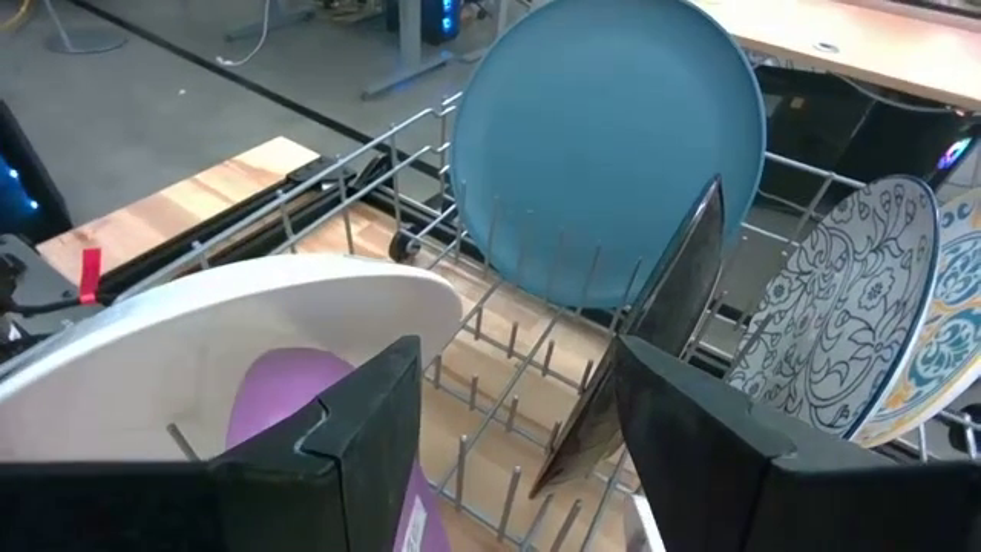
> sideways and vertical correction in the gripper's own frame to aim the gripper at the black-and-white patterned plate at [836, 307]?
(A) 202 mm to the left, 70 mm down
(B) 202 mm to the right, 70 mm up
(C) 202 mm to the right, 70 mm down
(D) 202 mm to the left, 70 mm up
(C) 202 mm to the right, 70 mm down
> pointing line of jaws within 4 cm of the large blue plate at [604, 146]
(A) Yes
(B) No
(B) No
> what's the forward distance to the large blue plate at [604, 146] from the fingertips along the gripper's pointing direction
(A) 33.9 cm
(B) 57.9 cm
(A) 33.9 cm
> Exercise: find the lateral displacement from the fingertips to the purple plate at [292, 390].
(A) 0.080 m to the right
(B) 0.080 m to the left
(B) 0.080 m to the left
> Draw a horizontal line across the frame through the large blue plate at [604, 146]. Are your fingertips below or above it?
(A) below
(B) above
(A) below
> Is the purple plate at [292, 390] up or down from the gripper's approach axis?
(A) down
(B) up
(A) down
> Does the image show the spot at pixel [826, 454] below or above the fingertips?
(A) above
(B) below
(B) below
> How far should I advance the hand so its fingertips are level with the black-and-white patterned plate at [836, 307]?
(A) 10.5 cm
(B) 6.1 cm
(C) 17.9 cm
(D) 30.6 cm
(C) 17.9 cm
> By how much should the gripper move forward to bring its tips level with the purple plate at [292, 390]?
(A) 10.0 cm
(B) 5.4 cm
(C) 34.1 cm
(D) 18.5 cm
(B) 5.4 cm
